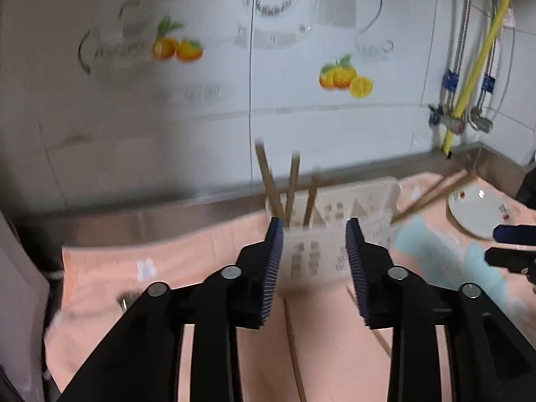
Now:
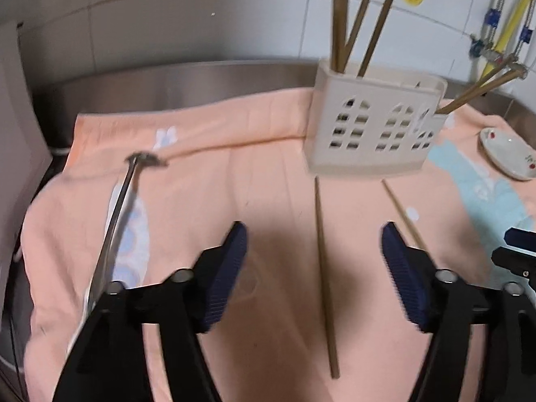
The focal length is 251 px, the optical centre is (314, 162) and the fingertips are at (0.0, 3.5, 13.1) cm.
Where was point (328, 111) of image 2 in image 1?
[283, 256]
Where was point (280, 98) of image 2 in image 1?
[240, 228]
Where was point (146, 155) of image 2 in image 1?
[133, 295]
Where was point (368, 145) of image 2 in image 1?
[326, 270]
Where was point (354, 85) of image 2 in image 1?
[301, 235]
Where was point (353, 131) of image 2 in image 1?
[310, 264]
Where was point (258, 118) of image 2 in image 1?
[223, 248]
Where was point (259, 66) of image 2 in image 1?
[215, 203]
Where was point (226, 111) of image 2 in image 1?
[193, 243]
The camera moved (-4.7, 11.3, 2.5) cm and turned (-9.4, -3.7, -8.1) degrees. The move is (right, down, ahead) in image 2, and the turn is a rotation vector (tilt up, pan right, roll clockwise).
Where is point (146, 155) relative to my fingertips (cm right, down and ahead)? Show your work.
Same point in image 1: (133, 295)
Lens distortion: too large to triangulate
Depth ≈ 25.3 cm
Right of the camera ≈ -20.1 cm
Down from the camera ≈ -0.8 cm
From the fingertips = (right, down, depth) - fingertips = (-20.1, -0.8, 25.3) - (0.0, 3.5, 13.1) = (-20.1, -4.3, 12.2) cm
Would closing now pinch that exact spot? no
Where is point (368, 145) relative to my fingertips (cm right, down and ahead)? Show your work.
Same point in image 1: (326, 270)
Lens distortion: too large to triangulate
Depth ≈ 30.9 cm
Right of the camera ≈ 6.8 cm
Down from the camera ≈ -2.1 cm
From the fingertips = (right, down, depth) - fingertips = (6.8, -2.1, 30.9) - (0.0, 3.5, 13.1) = (6.8, -5.6, 17.8) cm
Would closing now pinch that exact spot? no
